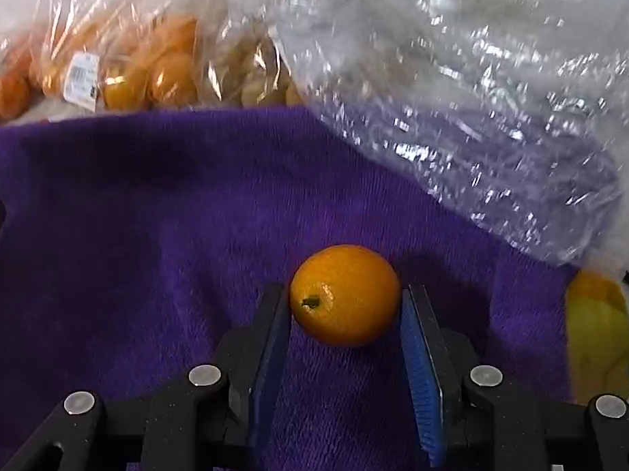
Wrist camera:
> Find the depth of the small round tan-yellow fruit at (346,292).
11.0 cm
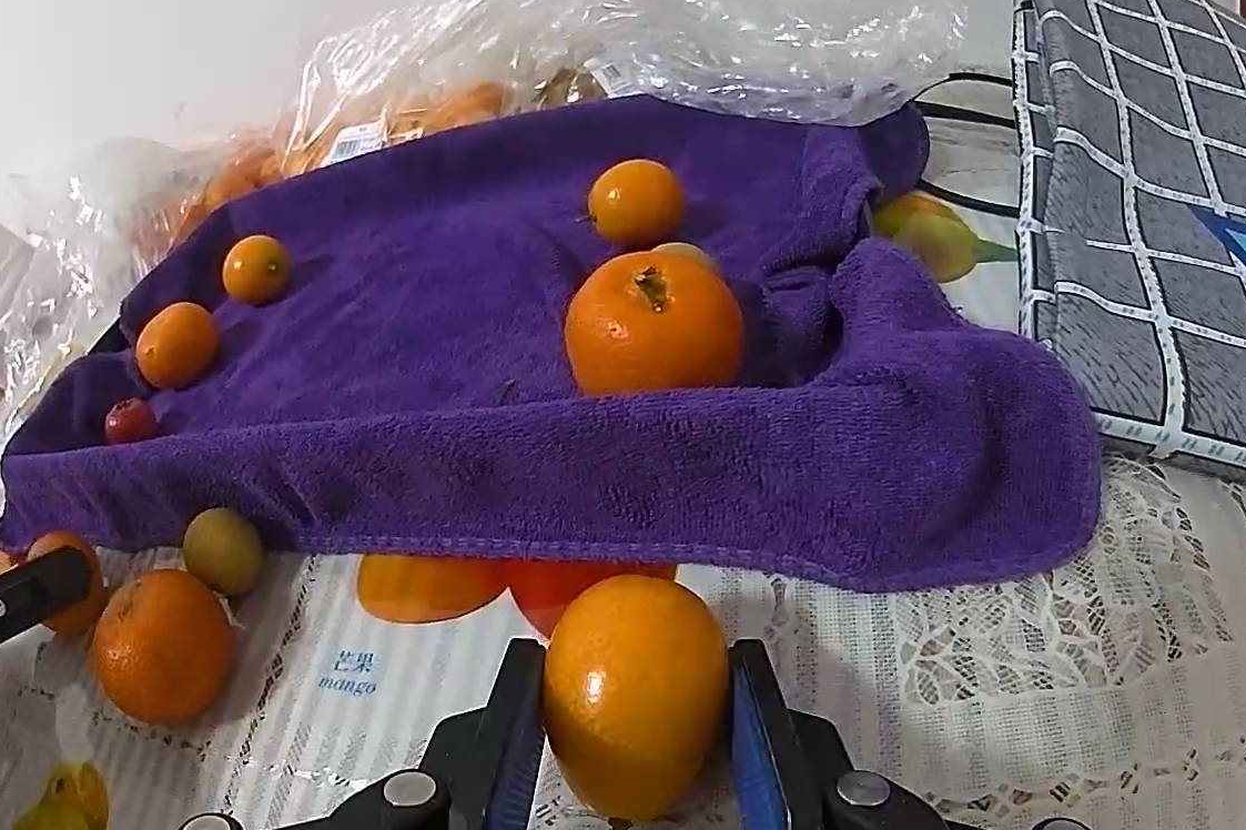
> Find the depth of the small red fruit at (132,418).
21.6 cm
